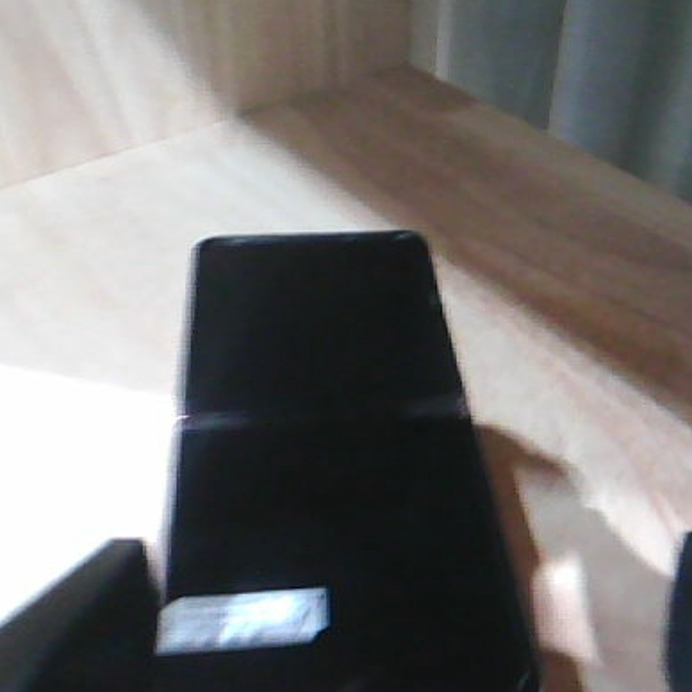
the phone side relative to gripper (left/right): Left.
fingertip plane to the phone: 10.2 cm.
